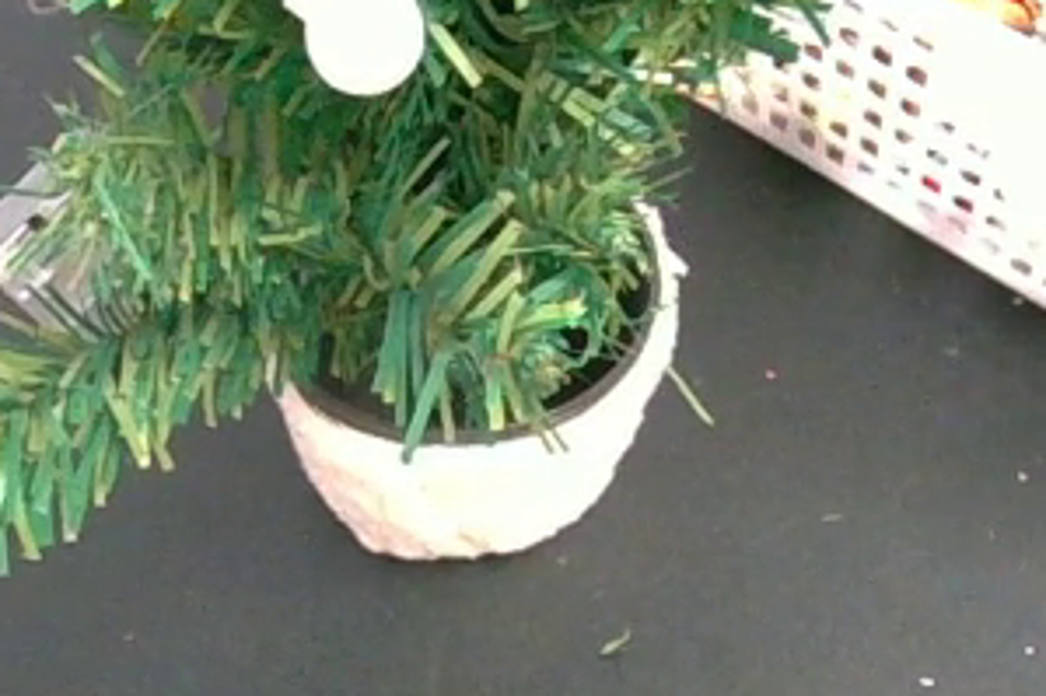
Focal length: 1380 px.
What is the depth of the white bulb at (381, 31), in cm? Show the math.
True size ~ 1.6 cm
Edge pixels: (306, 31), (425, 31)
Apparent size = 425 - 306 = 119 px
Distance = focal length * true size / apparent size = 1380 * 1.6 / 119 = 18.6 cm
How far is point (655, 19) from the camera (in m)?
0.183
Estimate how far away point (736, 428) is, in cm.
38.2
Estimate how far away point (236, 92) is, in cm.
22.1
